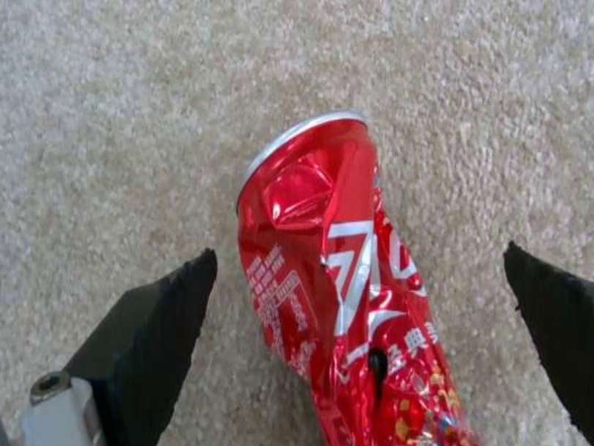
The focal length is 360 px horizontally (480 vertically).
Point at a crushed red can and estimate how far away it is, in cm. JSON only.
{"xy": [339, 293], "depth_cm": 10.3}
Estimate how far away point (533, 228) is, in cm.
16.4
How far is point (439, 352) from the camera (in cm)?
12.2
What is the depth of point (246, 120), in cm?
17.2
